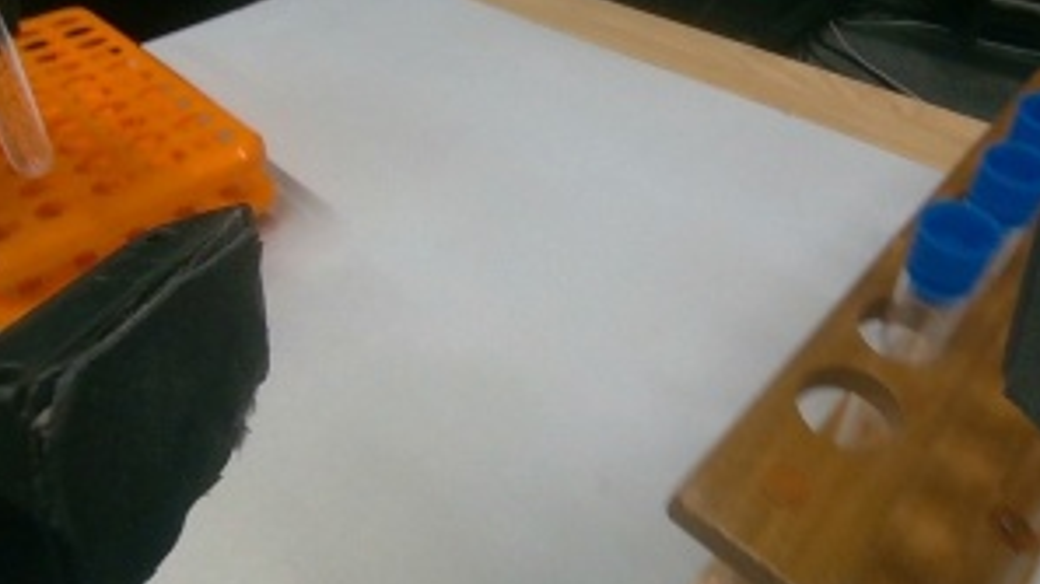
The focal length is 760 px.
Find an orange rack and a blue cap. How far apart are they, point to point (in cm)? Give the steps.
Orange rack: pixel (162, 159), depth ≈ 33.7 cm
Blue cap: pixel (957, 243), depth ≈ 15.8 cm
Difference across the image ≈ 25.9 cm
Depth difference = 33.7 - 15.8 = 17.9 cm
Total distance = √(difference across the image² + depth difference²) = √(25.9² + 17.9²) = 31.5 cm
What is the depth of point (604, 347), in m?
0.30
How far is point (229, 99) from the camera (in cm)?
47.3
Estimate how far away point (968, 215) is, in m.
0.16
